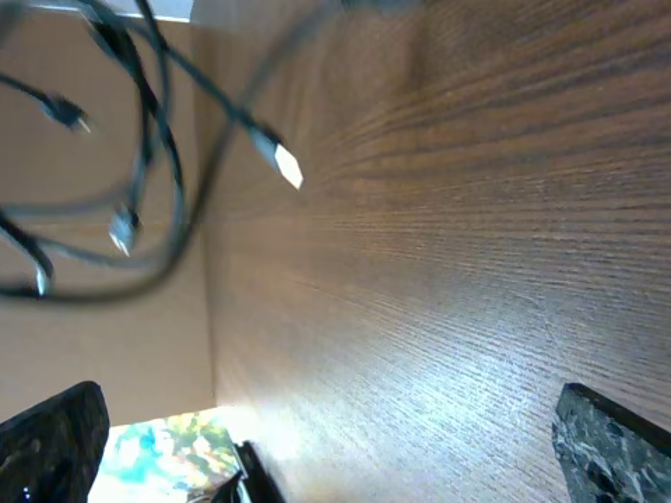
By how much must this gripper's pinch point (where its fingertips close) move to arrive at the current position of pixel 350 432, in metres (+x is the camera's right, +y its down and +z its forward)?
(0.011, 0.086, 0.207)

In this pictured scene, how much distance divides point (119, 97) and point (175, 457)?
2251 millimetres

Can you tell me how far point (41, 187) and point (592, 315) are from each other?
3.140 ft

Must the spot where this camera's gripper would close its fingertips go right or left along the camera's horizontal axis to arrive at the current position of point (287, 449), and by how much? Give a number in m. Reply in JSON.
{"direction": "left", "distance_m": 0.047}

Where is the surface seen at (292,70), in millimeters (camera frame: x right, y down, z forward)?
(-33, -142, 353)

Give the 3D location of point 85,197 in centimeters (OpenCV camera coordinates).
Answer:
(-48.5, -10.5, 87.0)

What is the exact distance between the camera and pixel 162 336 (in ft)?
3.07

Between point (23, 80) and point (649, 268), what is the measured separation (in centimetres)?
102.1

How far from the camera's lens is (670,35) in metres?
0.11

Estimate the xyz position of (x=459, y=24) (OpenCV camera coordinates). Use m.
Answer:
(0.047, -0.087, 0.173)

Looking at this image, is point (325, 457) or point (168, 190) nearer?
point (325, 457)

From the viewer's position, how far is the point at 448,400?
7.83 inches

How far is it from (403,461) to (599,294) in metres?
0.15

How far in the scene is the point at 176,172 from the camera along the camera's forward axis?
94.0cm

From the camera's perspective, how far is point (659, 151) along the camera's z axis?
0.363 feet

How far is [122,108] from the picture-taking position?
2.927ft

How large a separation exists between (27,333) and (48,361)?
0.215ft

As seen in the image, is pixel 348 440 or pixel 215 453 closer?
pixel 348 440

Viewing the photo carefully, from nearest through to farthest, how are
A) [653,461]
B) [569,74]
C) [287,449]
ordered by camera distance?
1. [653,461]
2. [569,74]
3. [287,449]

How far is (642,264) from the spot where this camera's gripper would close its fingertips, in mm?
89

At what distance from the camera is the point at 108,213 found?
0.89 meters

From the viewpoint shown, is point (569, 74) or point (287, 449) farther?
point (287, 449)

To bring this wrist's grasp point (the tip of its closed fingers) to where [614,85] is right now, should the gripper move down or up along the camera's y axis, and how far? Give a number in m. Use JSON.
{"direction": "up", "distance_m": 0.078}

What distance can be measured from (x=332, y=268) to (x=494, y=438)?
0.16 meters

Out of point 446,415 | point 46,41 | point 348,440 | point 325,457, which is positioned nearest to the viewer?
point 446,415

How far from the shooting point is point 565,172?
0.14 metres

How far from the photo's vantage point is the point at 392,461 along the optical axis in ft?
0.82
